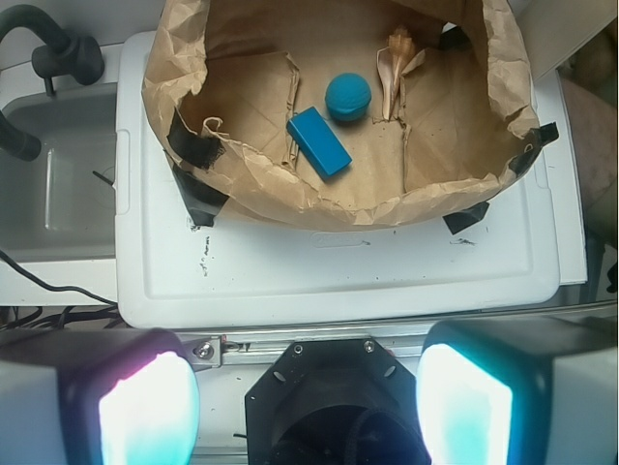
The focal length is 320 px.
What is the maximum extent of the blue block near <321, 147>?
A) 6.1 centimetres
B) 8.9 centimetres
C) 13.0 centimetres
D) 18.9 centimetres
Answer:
A
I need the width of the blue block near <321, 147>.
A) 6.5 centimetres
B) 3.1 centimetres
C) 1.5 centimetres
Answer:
B
